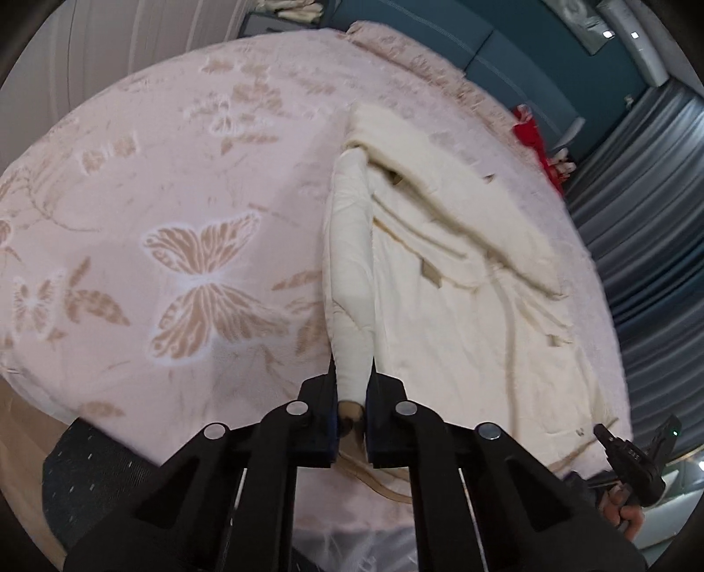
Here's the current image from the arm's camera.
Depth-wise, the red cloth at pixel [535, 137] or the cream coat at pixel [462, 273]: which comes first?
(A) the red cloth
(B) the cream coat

B

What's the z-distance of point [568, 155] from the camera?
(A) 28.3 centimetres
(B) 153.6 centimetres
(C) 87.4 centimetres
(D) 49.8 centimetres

B

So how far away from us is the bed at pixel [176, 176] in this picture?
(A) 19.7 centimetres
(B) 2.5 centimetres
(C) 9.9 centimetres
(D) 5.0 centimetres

A

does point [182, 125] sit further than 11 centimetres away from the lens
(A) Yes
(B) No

A

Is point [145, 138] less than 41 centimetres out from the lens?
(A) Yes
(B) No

A

